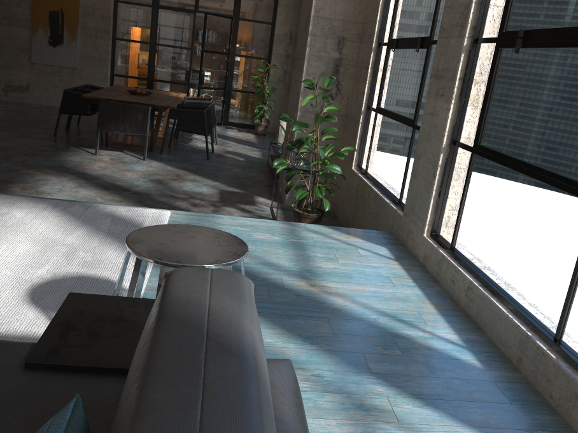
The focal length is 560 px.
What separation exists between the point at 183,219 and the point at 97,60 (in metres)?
9.12

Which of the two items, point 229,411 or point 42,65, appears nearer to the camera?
point 229,411

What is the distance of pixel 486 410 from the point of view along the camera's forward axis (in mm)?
2155

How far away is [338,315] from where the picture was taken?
110 inches

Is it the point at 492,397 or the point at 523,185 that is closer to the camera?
the point at 492,397

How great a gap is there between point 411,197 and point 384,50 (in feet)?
6.44

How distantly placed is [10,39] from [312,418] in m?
12.0

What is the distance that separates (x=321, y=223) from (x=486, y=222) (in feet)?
9.89

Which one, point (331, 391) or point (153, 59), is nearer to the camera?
point (331, 391)

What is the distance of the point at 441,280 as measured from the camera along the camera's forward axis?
3416mm

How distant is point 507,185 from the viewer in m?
2.90

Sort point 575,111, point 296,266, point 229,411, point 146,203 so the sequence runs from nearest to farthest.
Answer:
1. point 229,411
2. point 575,111
3. point 296,266
4. point 146,203

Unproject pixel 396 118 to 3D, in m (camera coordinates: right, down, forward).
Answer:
(0.91, -0.83, 4.80)

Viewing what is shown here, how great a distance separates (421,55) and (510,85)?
152cm

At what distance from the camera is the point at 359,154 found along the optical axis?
585cm

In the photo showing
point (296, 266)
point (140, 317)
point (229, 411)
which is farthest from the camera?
point (296, 266)

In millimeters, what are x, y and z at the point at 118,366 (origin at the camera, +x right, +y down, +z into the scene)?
(-424, 374, 1404)

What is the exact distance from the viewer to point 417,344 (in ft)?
8.56

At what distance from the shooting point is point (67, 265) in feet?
9.55

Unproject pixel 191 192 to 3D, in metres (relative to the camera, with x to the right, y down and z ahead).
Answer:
(-1.13, -0.27, 6.51)

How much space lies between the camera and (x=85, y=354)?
144 centimetres

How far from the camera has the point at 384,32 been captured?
5.45 meters

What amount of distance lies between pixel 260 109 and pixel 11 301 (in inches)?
378
